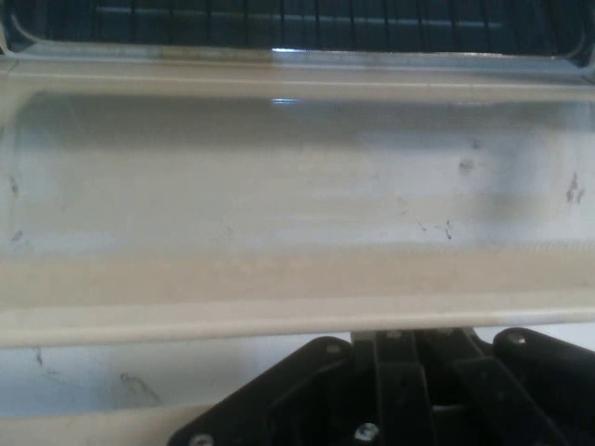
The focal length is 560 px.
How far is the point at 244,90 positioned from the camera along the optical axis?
0.38 m

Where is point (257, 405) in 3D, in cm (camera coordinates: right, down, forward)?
(-0.8, 3.6, 10.9)

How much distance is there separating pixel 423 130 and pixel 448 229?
7.4cm

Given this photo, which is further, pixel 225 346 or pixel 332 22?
pixel 332 22

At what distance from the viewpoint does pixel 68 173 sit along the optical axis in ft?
1.16

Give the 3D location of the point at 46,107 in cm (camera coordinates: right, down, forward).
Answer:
(-16.2, -7.4, 36.6)

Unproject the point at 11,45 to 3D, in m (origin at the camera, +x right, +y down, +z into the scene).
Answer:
(-0.163, -0.101, 0.323)

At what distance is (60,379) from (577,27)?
0.39 meters

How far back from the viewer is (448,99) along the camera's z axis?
0.40 m

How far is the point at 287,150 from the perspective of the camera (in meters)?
0.38

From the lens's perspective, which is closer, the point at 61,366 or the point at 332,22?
the point at 61,366

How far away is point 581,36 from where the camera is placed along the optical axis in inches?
14.98

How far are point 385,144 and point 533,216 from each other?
113 millimetres

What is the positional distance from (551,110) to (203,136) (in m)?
0.25

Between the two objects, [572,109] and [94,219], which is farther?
[572,109]

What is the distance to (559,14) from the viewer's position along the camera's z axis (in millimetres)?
399

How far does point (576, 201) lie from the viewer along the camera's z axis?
0.40m

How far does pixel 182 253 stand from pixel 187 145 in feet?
0.24

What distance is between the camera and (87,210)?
1.143 ft

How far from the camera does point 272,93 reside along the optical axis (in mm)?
386

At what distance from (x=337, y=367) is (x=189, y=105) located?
0.29 meters
